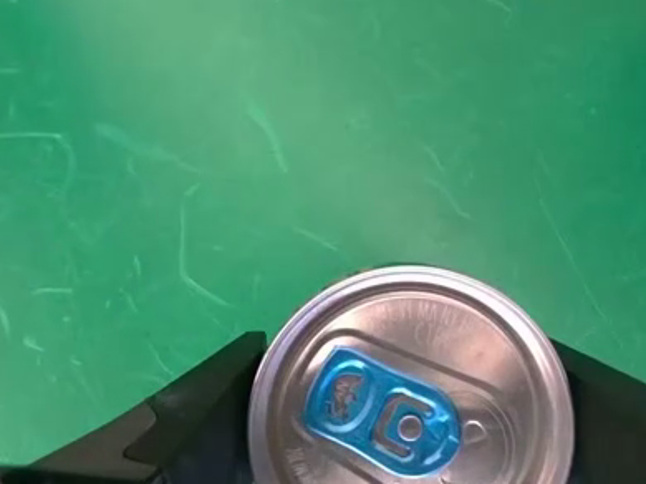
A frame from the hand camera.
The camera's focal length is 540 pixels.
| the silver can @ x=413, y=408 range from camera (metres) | 0.089 |
